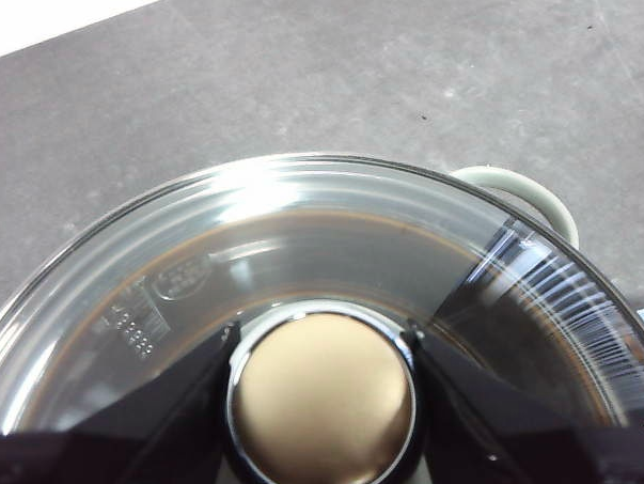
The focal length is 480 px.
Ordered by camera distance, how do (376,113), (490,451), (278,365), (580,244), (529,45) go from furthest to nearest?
1. (529,45)
2. (376,113)
3. (580,244)
4. (278,365)
5. (490,451)

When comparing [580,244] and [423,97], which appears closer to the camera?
[580,244]

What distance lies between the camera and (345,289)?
201mm

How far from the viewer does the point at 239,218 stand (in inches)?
7.89

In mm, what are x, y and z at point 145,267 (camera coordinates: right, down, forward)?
(-69, 10, 190)

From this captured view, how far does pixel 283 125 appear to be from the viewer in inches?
16.16

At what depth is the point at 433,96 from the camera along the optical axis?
1.409 feet

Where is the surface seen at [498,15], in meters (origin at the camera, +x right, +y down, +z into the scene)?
(0.178, -0.229, 0.491)

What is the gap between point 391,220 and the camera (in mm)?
201

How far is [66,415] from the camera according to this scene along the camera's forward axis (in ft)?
0.57

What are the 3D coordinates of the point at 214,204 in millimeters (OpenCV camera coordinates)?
(-45, -16, 201)

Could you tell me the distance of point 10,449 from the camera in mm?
55

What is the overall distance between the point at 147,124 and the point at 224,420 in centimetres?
36.1

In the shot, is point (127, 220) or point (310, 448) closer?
point (310, 448)

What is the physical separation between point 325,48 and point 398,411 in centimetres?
42.6

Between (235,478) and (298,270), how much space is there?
105 mm

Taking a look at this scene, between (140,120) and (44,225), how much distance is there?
0.387ft

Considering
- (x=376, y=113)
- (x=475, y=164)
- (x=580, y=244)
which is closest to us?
(x=580, y=244)

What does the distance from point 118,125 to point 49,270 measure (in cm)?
25.9

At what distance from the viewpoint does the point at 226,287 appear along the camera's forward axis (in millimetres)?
198

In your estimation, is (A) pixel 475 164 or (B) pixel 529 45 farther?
(B) pixel 529 45

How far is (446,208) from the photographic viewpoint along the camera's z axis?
200 mm

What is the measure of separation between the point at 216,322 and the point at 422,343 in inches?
4.26
